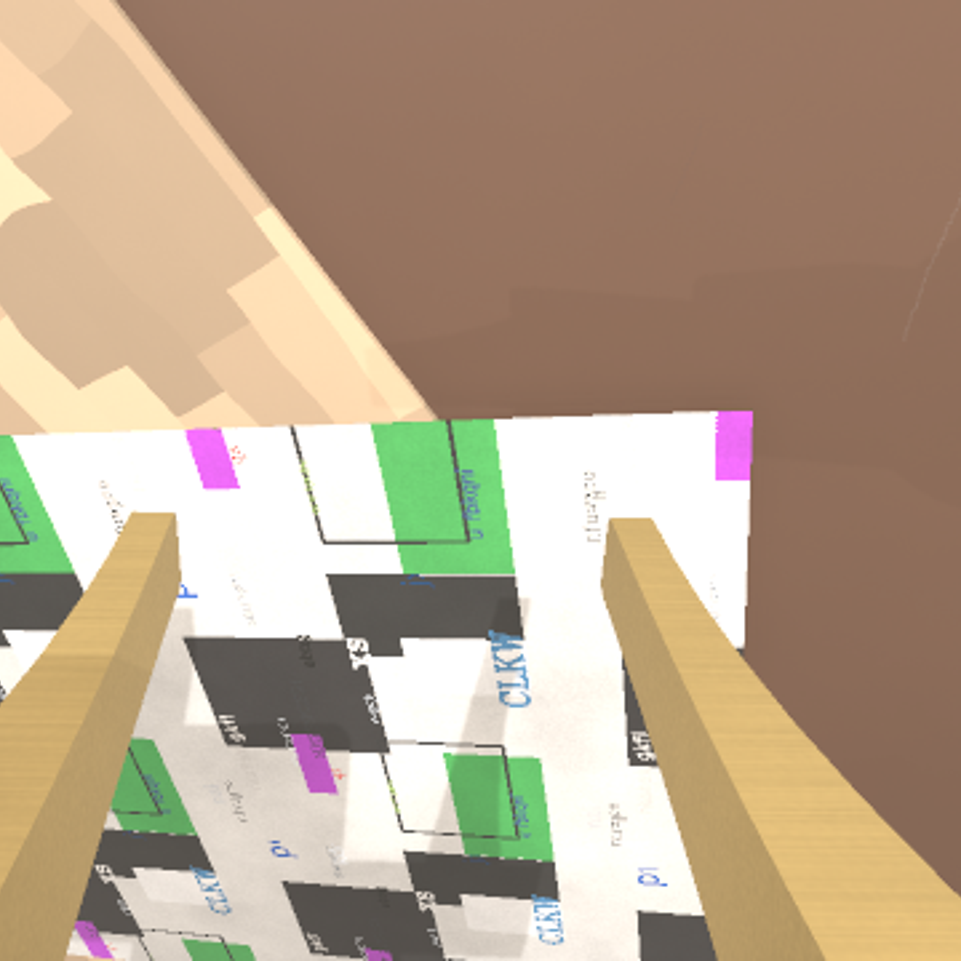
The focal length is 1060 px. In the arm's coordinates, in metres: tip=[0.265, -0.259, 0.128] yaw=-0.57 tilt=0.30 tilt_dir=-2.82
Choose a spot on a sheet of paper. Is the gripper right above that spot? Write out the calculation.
Sheet of paper: at (297, 692)
Where the gripper would land: (451, 342)
Offset right in the picture ≈ -0.031 m
Offset up in the picture ≈ -0.097 m
Picture right, in the arm's axes = (cos(yaw), sin(yaw)) = (cos(-0.57), sin(-0.57)) = (0.842, -0.540)
Picture up, in the arm's axes = (-sin(yaw), cos(yaw)) = (0.540, 0.842)
Move = offset right × picture right + offset up × picture up = -0.031 × (0.842, -0.540) + (-0.097) × (0.540, 0.842) = (-0.078, -0.065) m
Target = tip + move = (0.265, -0.259) + (-0.078, -0.065) = (0.187, -0.324) m
Length of the move = √((-0.078)² + (-0.065)²) = 0.102 m
Lined up (within 0.02 m)? 0.102 ≥ 0.02, so no
